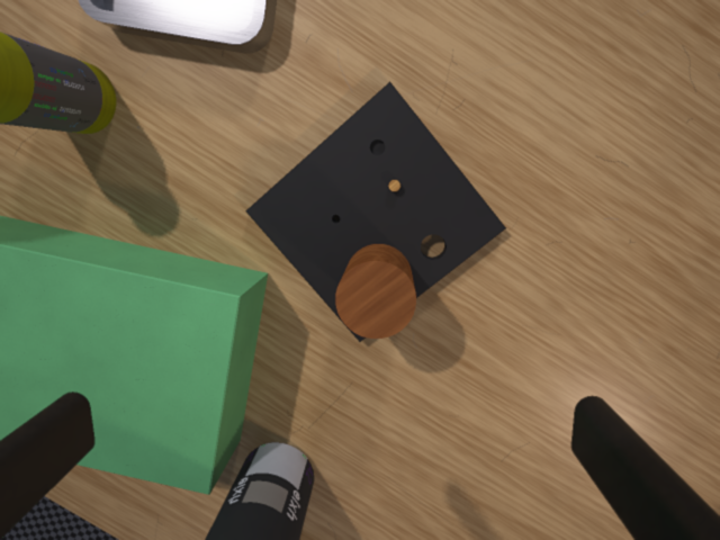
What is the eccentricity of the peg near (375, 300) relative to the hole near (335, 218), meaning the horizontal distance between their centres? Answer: 4.6 cm
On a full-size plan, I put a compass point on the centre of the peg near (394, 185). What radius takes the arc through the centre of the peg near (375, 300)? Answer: 5.8 cm
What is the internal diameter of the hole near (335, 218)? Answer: 0.5 cm
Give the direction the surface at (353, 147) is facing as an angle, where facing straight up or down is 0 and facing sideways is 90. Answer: 0 deg
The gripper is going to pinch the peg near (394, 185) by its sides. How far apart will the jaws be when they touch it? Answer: 0.7 cm
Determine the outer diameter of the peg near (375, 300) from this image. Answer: 4.2 cm
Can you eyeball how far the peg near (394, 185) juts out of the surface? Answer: 0.6 cm
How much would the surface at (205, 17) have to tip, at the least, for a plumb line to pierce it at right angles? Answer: 0 deg
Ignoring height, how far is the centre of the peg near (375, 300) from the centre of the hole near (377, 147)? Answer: 8.0 cm
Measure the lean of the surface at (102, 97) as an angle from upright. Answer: 1 deg
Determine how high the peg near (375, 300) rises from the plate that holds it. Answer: 5.7 cm
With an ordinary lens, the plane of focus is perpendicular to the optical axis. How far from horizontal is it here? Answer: 12 deg
